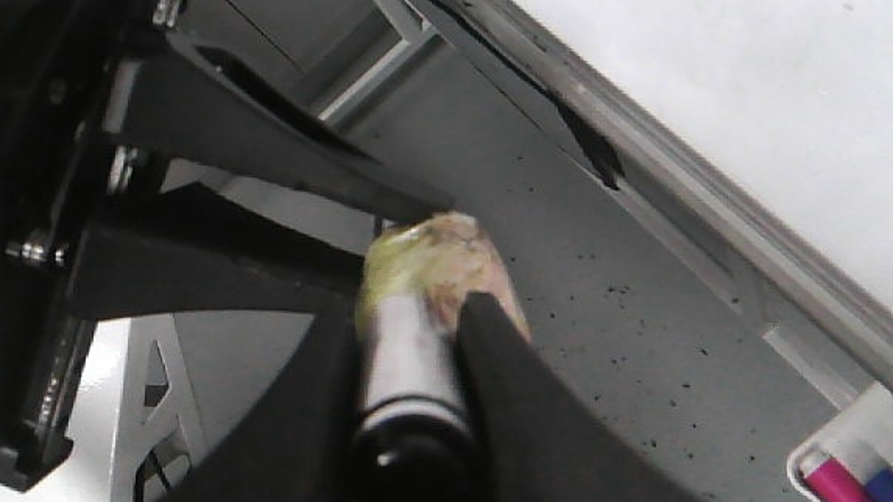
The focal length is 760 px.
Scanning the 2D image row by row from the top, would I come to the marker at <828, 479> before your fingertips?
no

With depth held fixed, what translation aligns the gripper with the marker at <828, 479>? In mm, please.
right by 192 mm and down by 185 mm

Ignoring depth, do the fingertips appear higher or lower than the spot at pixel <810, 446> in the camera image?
higher

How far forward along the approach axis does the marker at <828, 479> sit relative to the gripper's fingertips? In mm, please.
168 mm

